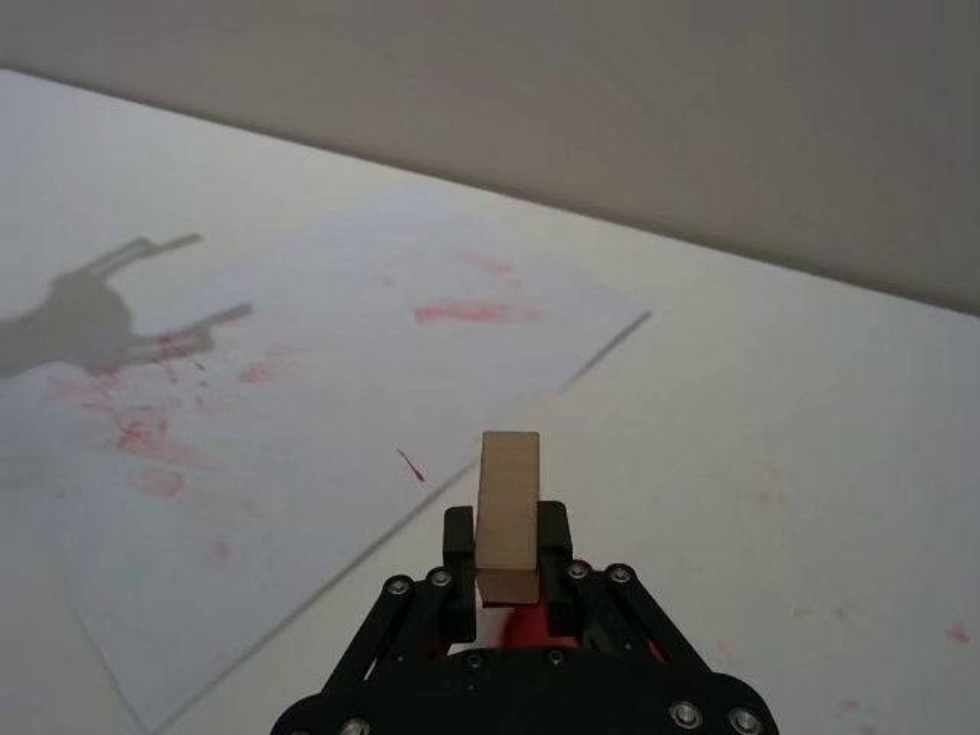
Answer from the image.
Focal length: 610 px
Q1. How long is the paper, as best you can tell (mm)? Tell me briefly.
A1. The longest visible dimension of the paper is 297 mm.

